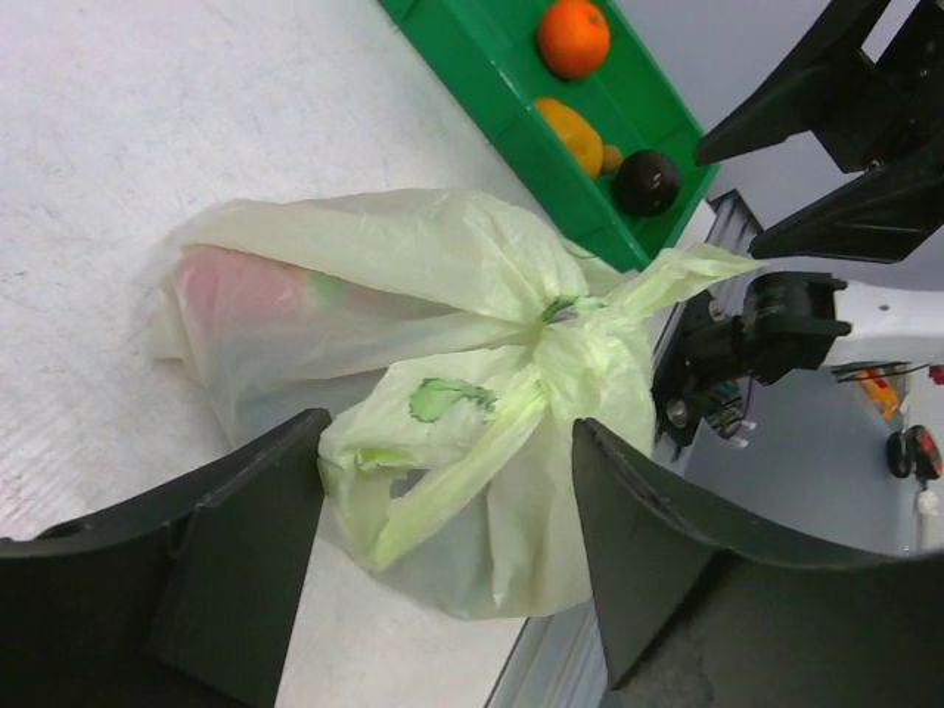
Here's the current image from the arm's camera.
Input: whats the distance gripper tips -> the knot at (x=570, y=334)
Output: About 8.7 cm
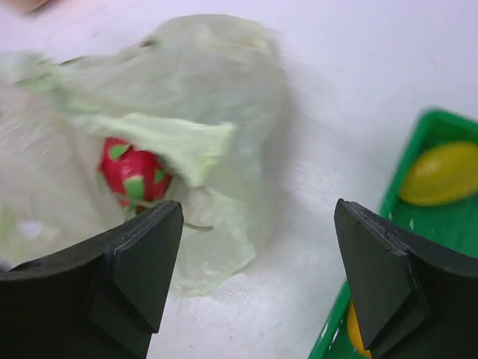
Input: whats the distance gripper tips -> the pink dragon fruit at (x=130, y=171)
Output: About 29.7 cm
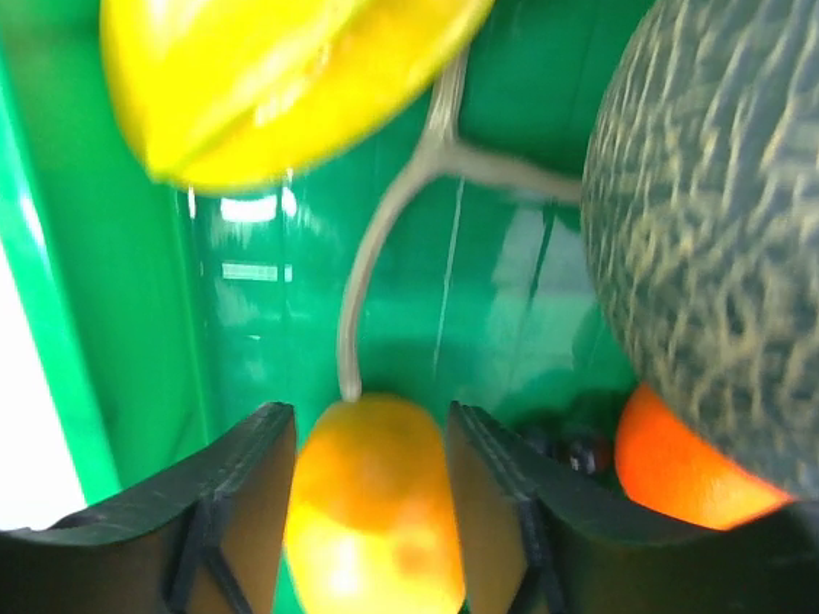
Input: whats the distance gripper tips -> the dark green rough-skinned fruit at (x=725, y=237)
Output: About 9.6 cm
